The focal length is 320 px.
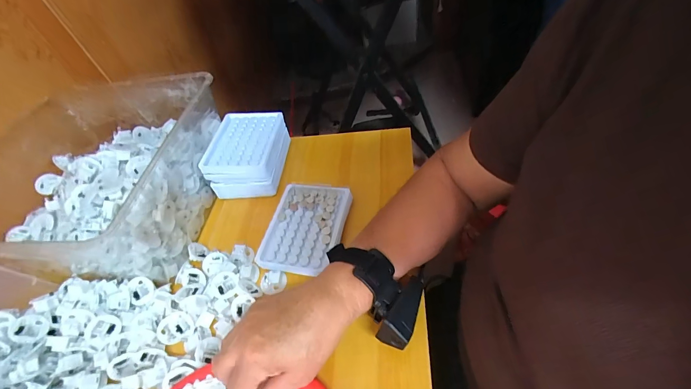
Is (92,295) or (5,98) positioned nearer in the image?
(92,295)

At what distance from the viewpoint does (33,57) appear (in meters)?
0.514

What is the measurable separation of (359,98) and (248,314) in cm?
73.7

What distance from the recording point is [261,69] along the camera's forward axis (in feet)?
4.135

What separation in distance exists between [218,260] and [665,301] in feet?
1.380

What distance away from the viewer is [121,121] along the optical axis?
21.95 inches

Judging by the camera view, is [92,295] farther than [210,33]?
No

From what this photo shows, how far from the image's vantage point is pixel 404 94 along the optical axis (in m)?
1.517

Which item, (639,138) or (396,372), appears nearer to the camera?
(639,138)

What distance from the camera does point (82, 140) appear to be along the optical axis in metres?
0.565

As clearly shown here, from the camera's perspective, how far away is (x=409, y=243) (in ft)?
1.088

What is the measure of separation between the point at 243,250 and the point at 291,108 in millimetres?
1267

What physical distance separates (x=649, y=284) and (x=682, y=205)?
4.1 cm

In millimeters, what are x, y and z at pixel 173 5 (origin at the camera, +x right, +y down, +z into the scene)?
(-448, -491, 836)

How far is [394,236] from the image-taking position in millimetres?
329

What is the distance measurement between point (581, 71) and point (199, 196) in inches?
18.22

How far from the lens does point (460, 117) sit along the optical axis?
1.409 metres

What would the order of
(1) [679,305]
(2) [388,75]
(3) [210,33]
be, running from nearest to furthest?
(1) [679,305], (3) [210,33], (2) [388,75]

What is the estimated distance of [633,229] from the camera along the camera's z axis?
0.554 feet

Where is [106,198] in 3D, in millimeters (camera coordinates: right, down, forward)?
(-288, 5, 389)

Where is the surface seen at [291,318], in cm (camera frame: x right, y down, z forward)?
(-4.6, 10.8, 27.9)

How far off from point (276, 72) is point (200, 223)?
979 millimetres

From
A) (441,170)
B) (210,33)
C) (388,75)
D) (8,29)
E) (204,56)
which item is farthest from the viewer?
(388,75)
